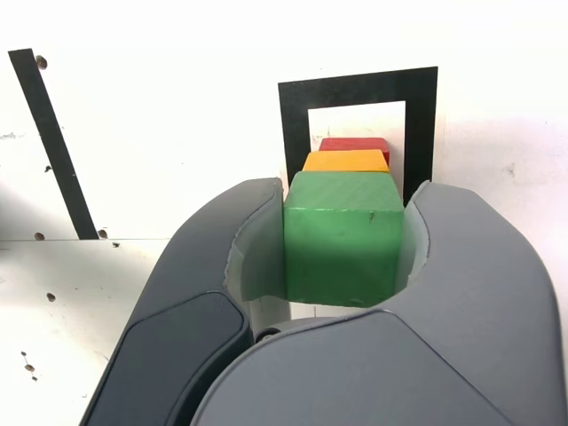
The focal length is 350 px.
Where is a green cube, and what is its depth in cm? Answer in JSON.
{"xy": [342, 215], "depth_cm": 11.0}
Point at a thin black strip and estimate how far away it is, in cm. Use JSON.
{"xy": [22, 58], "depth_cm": 24.3}
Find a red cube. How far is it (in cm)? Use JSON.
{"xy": [330, 144], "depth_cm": 21.6}
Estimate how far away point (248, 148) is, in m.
0.24
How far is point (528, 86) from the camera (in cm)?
20.1
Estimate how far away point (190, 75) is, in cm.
23.0
